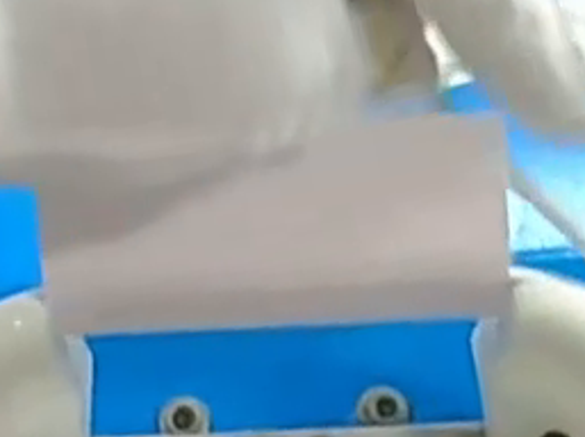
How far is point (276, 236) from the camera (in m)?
0.227
